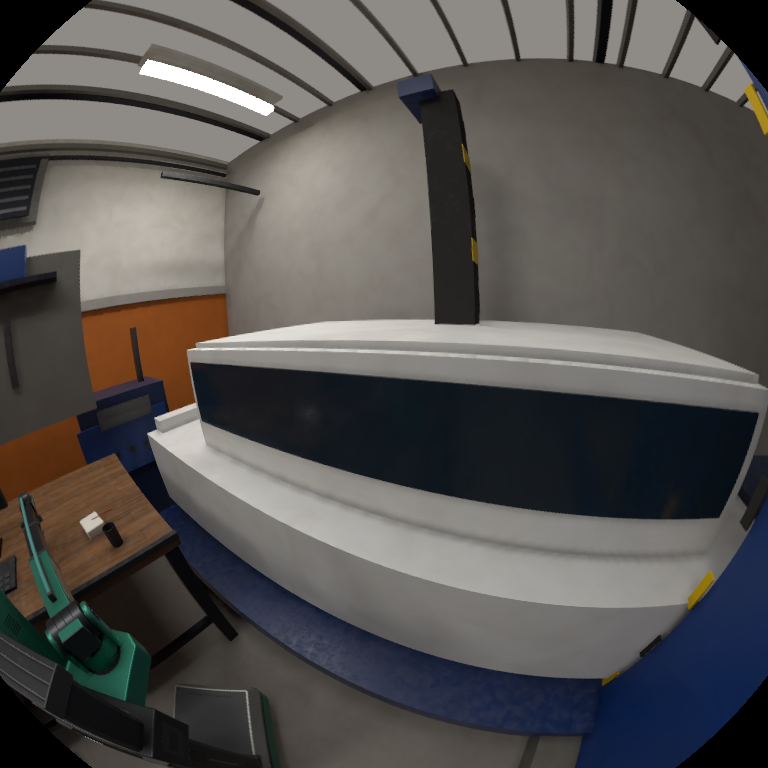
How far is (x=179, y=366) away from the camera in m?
3.314

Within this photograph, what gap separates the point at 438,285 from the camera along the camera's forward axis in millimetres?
1528

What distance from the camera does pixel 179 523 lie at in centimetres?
175.1

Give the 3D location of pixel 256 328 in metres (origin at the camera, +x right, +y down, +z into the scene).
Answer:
(-1.749, -0.761, 3.678)

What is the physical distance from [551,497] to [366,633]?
3.744 ft

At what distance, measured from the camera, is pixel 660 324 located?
1593 millimetres

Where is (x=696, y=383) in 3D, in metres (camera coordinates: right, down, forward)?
(0.814, -0.001, 0.440)

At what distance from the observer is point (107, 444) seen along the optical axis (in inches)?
65.20

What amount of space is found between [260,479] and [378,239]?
7.679 feet

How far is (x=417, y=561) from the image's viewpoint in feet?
2.625

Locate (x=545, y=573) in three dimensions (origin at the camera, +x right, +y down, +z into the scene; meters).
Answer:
(0.497, 0.583, 0.664)

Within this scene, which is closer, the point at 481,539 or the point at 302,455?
the point at 481,539

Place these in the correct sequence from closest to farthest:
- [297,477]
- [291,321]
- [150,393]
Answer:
1. [297,477]
2. [150,393]
3. [291,321]

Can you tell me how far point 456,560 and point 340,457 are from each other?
21.43 inches

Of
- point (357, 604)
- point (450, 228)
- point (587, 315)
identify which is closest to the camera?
point (357, 604)

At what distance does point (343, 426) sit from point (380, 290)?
2.029 m

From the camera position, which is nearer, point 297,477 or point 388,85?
point 297,477

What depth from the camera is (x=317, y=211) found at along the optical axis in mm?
2794

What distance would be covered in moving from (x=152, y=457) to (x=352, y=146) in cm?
375.4

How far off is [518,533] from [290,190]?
387.1cm

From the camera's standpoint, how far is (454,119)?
46.05 inches

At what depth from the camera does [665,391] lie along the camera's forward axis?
496 mm

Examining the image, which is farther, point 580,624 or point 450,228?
point 450,228
